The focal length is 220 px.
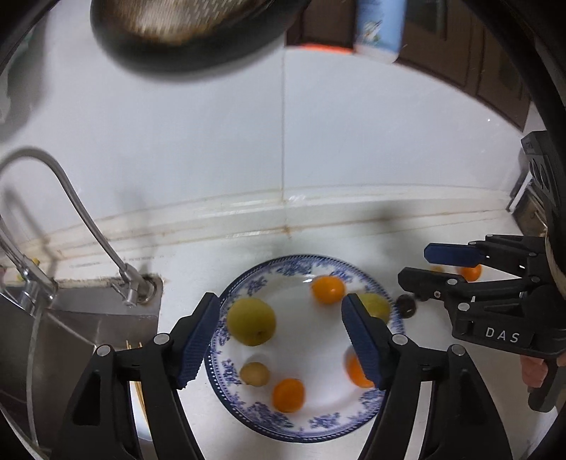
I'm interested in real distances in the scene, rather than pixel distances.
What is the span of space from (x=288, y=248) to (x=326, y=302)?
98mm

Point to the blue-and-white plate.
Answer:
[311,429]

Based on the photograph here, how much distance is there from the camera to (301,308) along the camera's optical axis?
0.240 meters

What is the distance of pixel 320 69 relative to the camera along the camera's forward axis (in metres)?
0.175

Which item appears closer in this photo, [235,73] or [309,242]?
[235,73]

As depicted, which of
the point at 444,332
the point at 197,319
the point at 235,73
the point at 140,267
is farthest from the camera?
the point at 140,267

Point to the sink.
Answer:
(71, 329)

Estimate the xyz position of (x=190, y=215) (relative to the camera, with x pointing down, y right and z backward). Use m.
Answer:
(-0.035, -0.128, -0.288)

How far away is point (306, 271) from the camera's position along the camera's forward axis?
0.268 m

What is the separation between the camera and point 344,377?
0.185 m

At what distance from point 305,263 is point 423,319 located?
178mm

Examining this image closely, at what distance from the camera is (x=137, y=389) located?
6.68 inches

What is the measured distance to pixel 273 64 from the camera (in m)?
0.168

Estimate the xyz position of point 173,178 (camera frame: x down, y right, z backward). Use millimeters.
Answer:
(-80, -139, -249)

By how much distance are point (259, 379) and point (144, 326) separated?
174mm

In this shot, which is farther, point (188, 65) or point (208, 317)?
point (188, 65)

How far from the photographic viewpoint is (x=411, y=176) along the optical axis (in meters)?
0.303

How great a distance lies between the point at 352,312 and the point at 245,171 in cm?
22.0

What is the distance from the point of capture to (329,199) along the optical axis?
0.310m
